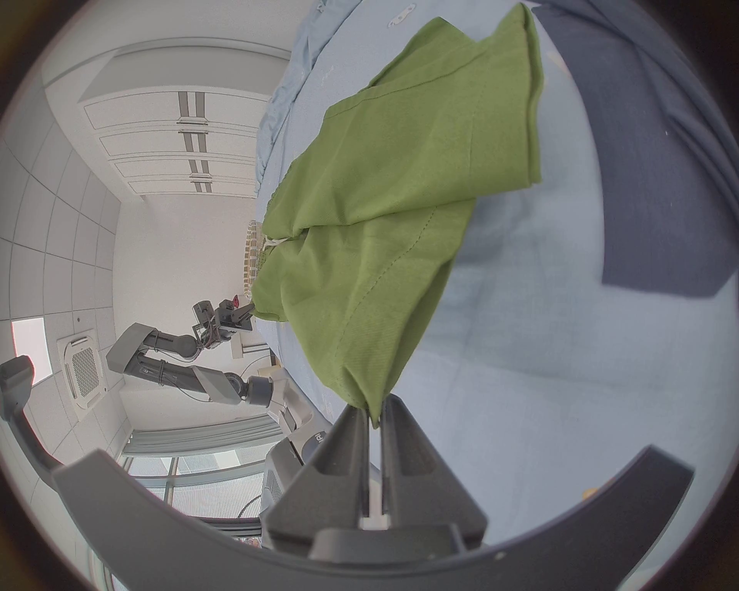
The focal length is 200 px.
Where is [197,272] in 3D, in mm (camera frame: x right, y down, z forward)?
(-2635, -370, 2481)

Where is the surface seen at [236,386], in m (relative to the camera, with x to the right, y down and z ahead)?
(-0.336, 0.229, 0.426)

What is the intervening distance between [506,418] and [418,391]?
67 mm

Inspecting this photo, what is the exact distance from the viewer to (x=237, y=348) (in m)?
2.852

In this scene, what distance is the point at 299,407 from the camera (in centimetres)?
38.7

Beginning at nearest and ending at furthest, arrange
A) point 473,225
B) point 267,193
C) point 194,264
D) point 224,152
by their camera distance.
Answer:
point 473,225, point 267,193, point 224,152, point 194,264

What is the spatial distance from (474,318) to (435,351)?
0.123 feet

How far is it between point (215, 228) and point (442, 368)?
11.774 ft

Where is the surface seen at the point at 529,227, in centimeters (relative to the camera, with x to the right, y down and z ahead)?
(7.9, -3.4, 7.9)

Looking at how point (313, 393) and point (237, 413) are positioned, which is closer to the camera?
point (313, 393)

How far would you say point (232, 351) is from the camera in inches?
109.49

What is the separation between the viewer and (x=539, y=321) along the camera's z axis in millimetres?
77

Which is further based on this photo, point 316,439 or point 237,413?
point 237,413

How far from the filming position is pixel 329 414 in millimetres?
286

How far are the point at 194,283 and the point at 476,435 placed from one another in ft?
11.970

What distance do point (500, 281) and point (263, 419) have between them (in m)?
3.942

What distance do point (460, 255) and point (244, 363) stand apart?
12.796 ft

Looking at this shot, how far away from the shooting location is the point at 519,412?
0.268 ft

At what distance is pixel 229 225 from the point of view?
266.9 cm

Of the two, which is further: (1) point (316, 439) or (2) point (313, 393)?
(2) point (313, 393)

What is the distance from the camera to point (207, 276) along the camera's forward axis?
2600mm

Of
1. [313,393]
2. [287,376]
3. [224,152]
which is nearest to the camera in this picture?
[313,393]

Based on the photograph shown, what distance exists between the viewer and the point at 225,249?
272.2 cm
